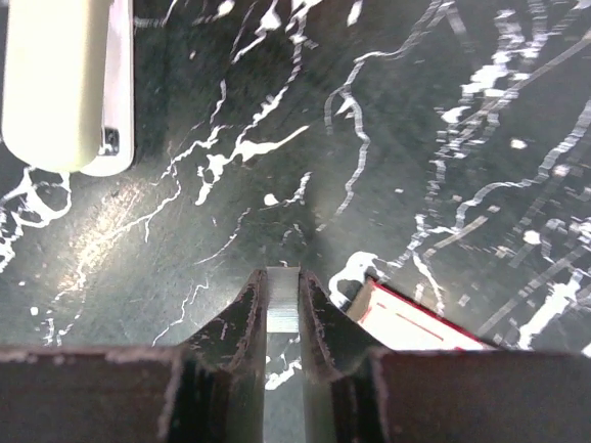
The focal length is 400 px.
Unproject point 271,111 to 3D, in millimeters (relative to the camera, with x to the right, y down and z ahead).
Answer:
(-12, -53, 192)

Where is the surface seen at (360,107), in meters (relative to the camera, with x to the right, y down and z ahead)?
(0.031, -0.054, 0.194)

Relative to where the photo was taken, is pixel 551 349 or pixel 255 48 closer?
pixel 255 48

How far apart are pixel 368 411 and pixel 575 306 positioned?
0.743 feet

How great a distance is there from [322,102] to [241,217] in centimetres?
6.8

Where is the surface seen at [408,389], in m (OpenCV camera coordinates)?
(0.009, 0.014, 0.032)

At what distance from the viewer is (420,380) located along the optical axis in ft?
0.106

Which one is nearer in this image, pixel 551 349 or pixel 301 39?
pixel 301 39

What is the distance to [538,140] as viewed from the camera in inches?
7.90

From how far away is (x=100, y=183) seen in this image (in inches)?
7.59

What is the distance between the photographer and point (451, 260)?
0.680 feet

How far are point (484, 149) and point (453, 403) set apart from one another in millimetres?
194

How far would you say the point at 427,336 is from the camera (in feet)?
0.654

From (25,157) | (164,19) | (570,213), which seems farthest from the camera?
(570,213)

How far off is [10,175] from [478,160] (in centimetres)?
22.9

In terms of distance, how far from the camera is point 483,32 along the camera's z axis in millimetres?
192

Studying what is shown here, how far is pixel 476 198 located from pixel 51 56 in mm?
193

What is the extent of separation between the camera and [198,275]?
201 millimetres

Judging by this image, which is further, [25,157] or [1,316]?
[1,316]

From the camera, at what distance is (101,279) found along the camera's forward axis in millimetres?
199

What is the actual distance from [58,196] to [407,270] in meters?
0.178

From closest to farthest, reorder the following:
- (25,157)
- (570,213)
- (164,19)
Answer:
(25,157) < (164,19) < (570,213)

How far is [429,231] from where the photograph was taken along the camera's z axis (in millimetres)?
204
